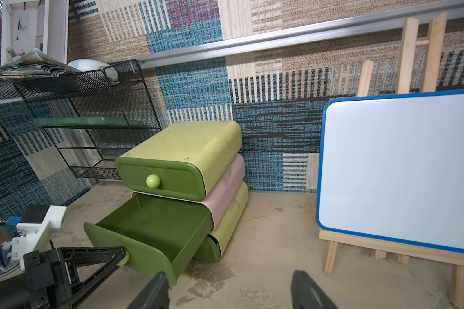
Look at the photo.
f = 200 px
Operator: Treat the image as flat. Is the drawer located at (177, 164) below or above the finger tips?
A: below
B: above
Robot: B
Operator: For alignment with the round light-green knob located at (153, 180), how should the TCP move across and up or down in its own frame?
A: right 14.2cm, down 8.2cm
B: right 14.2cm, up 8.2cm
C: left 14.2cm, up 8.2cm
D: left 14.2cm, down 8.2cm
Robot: D
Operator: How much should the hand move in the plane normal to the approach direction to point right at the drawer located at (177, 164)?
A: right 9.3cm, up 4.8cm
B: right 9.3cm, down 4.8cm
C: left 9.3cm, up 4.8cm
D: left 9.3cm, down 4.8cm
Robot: D
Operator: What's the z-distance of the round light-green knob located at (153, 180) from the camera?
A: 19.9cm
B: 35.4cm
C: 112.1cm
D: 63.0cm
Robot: B
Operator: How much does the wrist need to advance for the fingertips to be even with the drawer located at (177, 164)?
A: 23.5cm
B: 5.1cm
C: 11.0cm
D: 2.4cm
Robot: A
